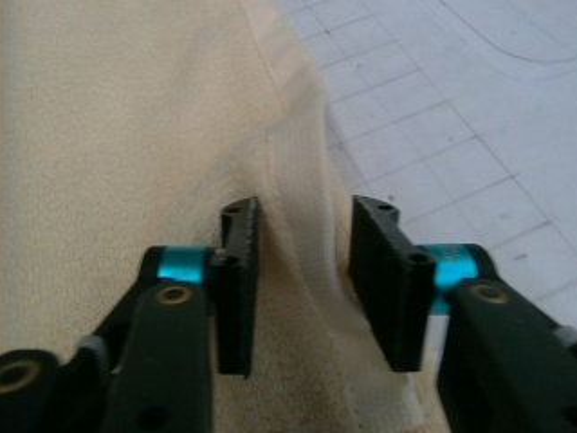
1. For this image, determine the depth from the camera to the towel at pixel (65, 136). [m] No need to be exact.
about 0.16 meters
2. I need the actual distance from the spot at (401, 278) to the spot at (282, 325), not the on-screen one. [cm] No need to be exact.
about 4 centimeters
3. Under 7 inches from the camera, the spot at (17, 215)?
yes
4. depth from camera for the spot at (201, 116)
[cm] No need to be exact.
about 16 centimeters
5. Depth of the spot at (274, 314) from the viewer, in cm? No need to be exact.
about 10 centimeters
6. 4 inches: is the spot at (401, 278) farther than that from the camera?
no
